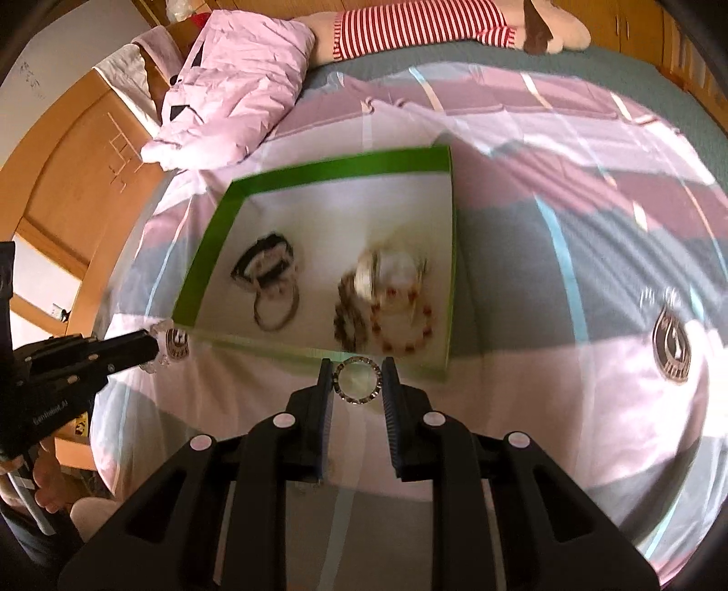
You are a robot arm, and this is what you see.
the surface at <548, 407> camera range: 18 cm
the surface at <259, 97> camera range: 48 cm
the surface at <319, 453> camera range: 7 cm
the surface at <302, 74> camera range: 54 cm
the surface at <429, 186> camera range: 28 cm
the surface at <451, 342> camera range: 23 cm
